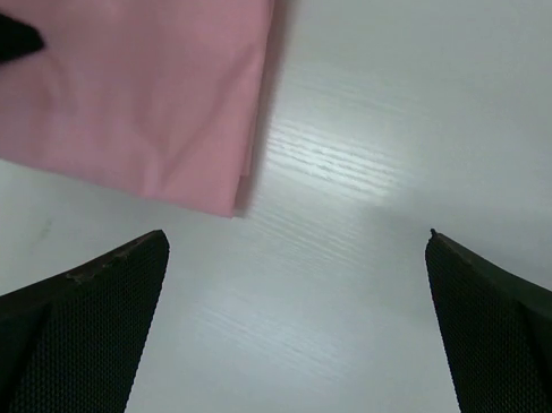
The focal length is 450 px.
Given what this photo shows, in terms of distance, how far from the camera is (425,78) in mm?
304

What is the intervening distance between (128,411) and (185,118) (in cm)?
27.2

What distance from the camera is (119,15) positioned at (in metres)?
0.321

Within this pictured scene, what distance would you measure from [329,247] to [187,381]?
17.3 centimetres

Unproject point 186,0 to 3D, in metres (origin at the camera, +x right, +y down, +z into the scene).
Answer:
(-0.064, -0.148, 0.317)

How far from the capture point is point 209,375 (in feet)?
1.255

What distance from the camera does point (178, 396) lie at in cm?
39.5

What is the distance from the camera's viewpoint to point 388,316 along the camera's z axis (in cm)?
32.2

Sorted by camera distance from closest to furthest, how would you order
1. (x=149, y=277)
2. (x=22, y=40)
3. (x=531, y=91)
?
(x=149, y=277) → (x=531, y=91) → (x=22, y=40)

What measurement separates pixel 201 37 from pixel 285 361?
25.3cm

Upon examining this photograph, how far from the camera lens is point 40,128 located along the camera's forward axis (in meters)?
0.334

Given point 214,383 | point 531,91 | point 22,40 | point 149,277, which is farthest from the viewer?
point 214,383

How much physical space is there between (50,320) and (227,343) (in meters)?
0.299

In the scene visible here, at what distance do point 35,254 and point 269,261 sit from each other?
245mm

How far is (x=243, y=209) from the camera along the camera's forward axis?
36.3cm

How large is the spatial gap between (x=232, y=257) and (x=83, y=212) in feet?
0.519

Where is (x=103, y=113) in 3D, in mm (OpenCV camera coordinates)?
(-123, -67, 327)

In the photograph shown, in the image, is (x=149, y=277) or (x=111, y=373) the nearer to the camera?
(x=111, y=373)

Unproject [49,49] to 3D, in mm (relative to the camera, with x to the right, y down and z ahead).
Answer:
(-162, -113, 325)

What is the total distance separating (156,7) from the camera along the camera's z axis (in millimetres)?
319

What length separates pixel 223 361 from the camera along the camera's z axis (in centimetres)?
37.7

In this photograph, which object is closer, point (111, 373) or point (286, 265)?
point (111, 373)

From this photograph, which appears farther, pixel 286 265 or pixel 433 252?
pixel 286 265
